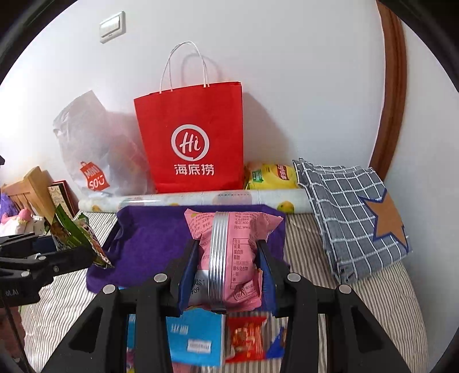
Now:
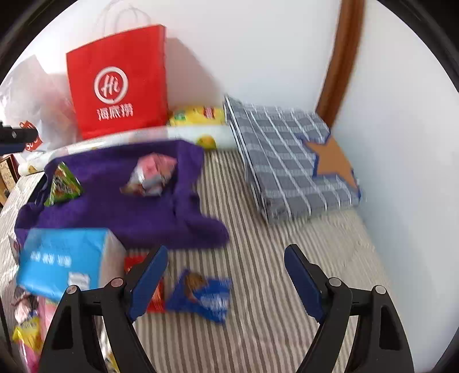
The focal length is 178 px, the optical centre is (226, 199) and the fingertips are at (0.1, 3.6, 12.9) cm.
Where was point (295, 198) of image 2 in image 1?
[361, 262]
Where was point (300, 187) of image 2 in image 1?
[364, 251]
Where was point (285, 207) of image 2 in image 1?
[353, 271]
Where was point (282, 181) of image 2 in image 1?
[351, 246]
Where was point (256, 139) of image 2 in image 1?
[331, 209]
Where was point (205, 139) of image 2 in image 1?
[284, 204]
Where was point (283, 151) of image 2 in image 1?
[350, 215]
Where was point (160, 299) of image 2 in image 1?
[261, 351]
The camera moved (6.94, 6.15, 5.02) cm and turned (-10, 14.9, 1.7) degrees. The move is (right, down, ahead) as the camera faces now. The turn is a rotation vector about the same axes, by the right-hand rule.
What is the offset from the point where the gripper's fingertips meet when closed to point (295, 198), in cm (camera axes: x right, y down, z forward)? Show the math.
Same point in image 1: (361, 262)
Lens distortion: too large to triangulate
Depth by eye ≈ 25.4 cm
Right of the camera ≈ 10.4 cm
Down from the camera ≈ -0.1 cm
From the fingertips = (right, down, depth) − fingertips = (10.4, -0.1, 25.4) − (0.1, 3.6, 12.9) = (10.3, -3.7, 12.5) cm
If I closed now, would that point be between the fingertips? no
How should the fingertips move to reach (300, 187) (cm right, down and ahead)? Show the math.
Same point in image 1: (364, 251)
Lens distortion: too large to triangulate
Depth by eye ≈ 27.2 cm
Right of the camera ≈ 12.1 cm
Down from the camera ≈ -1.9 cm
From the fingertips = (right, down, depth) − fingertips = (12.1, -1.9, 27.2) − (0.1, 3.6, 12.9) = (12.0, -5.5, 14.3) cm
If I closed now, would that point be between the fingertips? no
